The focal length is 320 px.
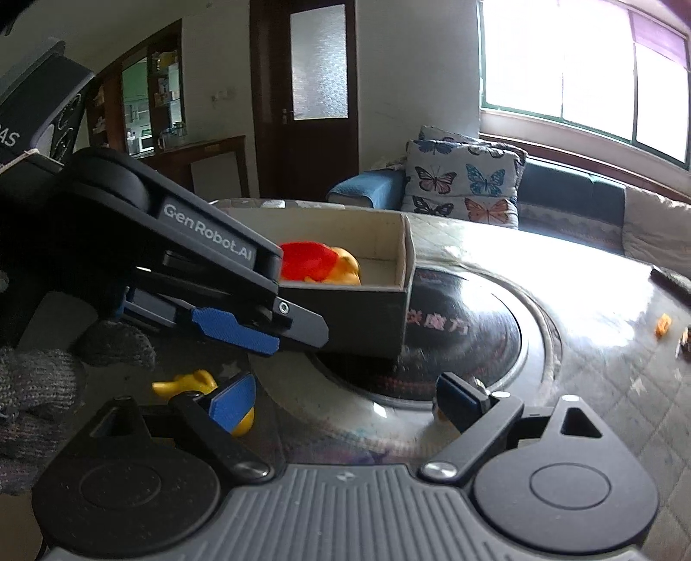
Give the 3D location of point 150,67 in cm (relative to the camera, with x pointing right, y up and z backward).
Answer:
(-194.8, 230.0, -210.3)

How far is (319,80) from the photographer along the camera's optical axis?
2104mm

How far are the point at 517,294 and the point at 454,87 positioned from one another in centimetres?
180.6

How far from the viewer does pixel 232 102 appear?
209.5cm

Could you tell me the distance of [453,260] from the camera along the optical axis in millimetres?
439

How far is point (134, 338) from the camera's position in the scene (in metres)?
0.102

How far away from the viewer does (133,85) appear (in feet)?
8.226

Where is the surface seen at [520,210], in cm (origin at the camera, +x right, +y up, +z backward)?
(99.5, 50.1, -159.5)

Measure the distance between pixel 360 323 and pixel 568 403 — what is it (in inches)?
7.47

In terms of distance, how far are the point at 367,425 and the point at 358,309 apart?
0.291 ft

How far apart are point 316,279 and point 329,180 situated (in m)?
2.203

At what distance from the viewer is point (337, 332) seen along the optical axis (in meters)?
0.265

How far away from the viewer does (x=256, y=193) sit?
245.2 cm

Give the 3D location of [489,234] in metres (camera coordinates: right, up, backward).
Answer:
(0.259, 0.117, -0.532)

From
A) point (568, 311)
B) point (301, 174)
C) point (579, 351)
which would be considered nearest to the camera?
point (579, 351)

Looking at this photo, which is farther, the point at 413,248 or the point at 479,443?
the point at 413,248

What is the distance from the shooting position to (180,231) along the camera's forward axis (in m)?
0.083

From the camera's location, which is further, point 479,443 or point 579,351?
point 579,351

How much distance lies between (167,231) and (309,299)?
0.173 metres

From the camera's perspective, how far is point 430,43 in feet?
4.783

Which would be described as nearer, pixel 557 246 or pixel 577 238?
pixel 557 246

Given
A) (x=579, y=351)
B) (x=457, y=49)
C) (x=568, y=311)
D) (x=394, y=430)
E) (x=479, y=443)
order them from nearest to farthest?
(x=479, y=443)
(x=394, y=430)
(x=579, y=351)
(x=568, y=311)
(x=457, y=49)

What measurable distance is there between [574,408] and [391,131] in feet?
6.821
